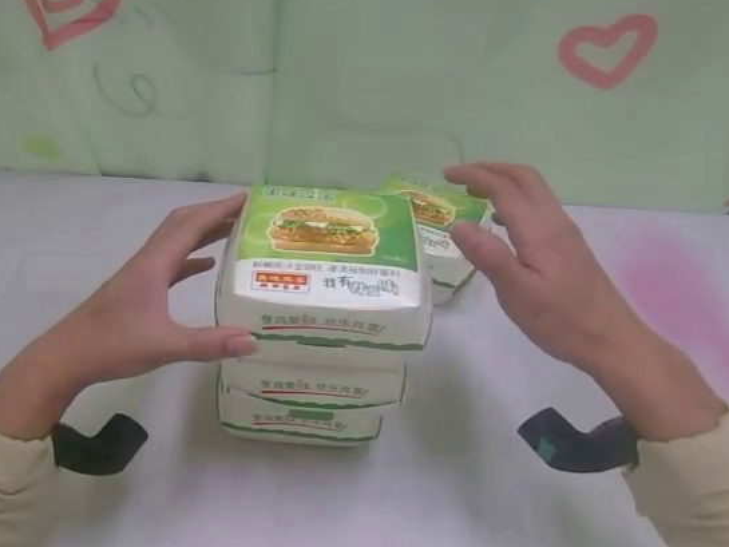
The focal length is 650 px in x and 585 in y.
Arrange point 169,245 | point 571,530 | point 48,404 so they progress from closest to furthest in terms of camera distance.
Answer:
1. point 48,404
2. point 169,245
3. point 571,530

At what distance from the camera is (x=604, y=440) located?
40.3 cm

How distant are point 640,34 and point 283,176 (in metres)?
0.365

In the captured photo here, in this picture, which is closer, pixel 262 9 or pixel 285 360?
pixel 285 360

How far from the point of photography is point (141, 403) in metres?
0.515

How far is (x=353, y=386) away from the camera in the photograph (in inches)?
16.41

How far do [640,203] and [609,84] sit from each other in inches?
7.52

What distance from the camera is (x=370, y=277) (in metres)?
0.361

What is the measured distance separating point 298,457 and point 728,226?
0.568m

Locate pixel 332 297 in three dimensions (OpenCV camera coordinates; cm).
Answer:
(-1.8, 1.4, 35.4)

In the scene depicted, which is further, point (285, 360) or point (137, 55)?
point (137, 55)

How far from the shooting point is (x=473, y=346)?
607 millimetres

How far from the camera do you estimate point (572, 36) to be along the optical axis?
611 millimetres

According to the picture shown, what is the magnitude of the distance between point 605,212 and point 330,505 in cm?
49.8

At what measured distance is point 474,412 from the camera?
1.847ft

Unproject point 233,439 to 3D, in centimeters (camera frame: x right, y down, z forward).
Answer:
(-10.2, 14.2, 50.9)

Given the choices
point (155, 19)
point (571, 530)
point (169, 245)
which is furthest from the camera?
point (155, 19)

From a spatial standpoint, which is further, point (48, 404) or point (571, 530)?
point (571, 530)

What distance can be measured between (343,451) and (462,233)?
23.7 centimetres

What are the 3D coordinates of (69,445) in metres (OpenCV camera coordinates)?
(-0.175, 0.114, 0.376)

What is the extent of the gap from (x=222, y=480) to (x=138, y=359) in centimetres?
17.5

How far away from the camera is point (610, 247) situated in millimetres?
751

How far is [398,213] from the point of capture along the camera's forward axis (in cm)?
40.3
